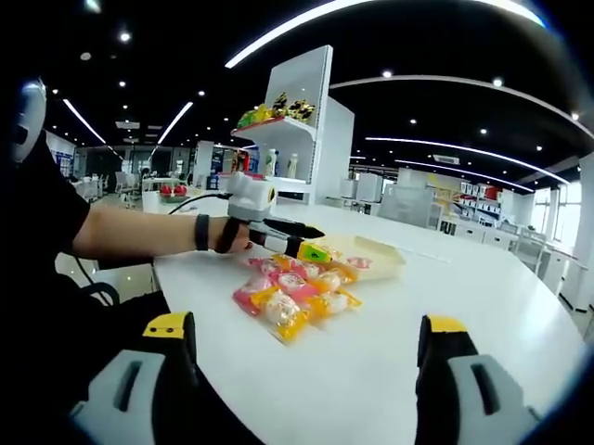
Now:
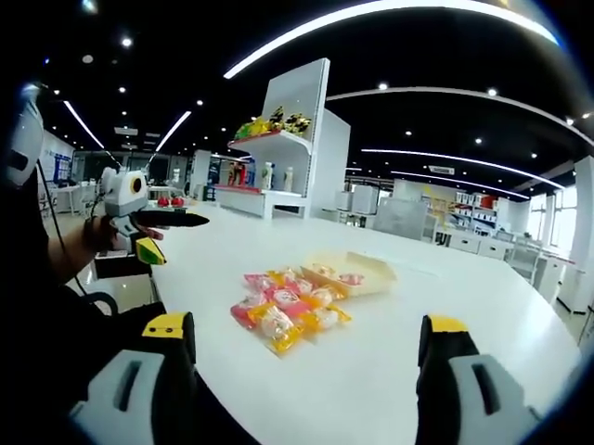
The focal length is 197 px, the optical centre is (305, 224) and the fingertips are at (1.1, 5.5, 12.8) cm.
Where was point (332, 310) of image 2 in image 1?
[341, 293]
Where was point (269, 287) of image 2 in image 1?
[274, 271]
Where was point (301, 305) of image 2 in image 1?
[307, 289]
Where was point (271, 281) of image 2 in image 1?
[276, 264]
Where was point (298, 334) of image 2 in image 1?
[304, 319]
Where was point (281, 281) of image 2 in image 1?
[287, 264]
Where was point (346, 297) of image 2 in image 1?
[355, 280]
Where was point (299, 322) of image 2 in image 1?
[305, 306]
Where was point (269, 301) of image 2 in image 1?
[274, 285]
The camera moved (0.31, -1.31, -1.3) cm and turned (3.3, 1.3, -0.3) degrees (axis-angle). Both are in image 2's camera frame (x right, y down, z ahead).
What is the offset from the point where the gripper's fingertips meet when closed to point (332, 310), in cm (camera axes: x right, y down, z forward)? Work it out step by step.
Match in image 1: (341, 293)
Lens distortion: small
Corrected for the turn = (341, 293) rotated by (-3.3, -1.3, 0.3) degrees = (337, 306)
Disparity in x = 337 - 332 = 5 px, too small to triangulate
Estimated depth ≈ 25.1 cm
Right of the camera ≈ 3.7 cm
Down from the camera ≈ 11.9 cm
Offset = (right, down, depth) - fingertips = (3.7, 11.9, 25.1) - (1.1, 5.5, 12.8) = (2.6, 6.4, 12.3) cm
Between the fingers? no
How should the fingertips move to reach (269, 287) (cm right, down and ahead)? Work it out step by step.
Match in image 1: (274, 271)
Lens distortion: small
Corrected for the turn = (274, 271) rotated by (-3.3, -1.3, 0.3) degrees = (269, 283)
Disparity in y = 283 - 287 = -4 px, too small to triangulate
Estimated depth ≈ 29.7 cm
Right of the camera ≈ -5.7 cm
Down from the camera ≈ 10.2 cm
Offset = (right, down, depth) - fingertips = (-5.7, 10.2, 29.7) - (1.1, 5.5, 12.8) = (-6.8, 4.7, 16.9) cm
Between the fingers? no
